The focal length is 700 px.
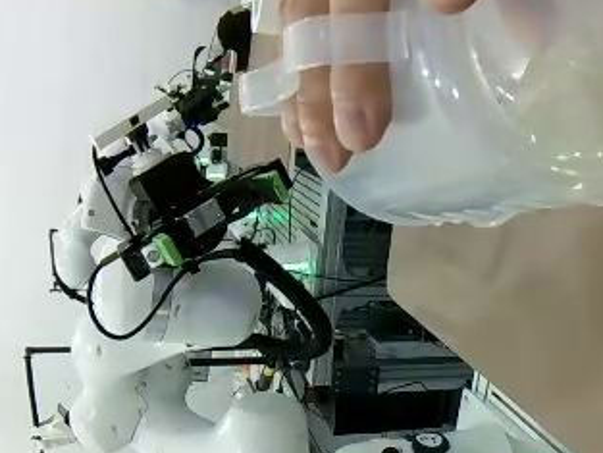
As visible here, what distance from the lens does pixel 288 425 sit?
84.4cm

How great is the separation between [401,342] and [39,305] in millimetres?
3143

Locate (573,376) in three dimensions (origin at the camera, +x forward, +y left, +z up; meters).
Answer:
(0.585, -0.242, -0.131)

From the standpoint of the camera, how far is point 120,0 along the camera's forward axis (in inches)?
176.80

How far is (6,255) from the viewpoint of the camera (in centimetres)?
448.5

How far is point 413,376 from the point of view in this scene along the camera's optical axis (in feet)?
7.067

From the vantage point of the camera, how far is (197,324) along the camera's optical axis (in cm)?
73.1

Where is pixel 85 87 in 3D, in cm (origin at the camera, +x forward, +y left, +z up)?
(451.0, 144.4, 94.5)

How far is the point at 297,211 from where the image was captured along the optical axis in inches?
84.28

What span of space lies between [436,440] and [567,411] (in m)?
0.322

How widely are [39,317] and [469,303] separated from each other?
4307 millimetres

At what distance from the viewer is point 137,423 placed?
970mm

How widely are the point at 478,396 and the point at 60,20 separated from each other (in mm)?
4210

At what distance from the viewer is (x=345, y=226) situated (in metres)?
2.008

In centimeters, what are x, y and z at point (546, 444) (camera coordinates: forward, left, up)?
(82.1, -30.8, -27.3)

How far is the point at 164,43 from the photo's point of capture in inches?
182.04

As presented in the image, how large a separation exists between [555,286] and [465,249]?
0.616 feet
